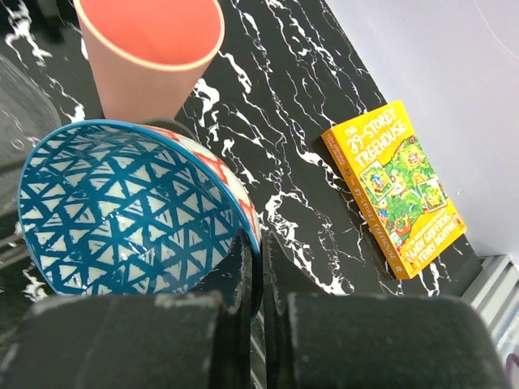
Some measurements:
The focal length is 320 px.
Prompt: What's the real length of the yellow book at (395, 186), longest dimension? (in cm) Tell me briefly.
Response: 19.7 centimetres or so.

Prompt: Depth estimate for the blue patterned bowl at (122, 211), please. (in cm) Tell me briefly.
Response: Depth: 17.5 centimetres.

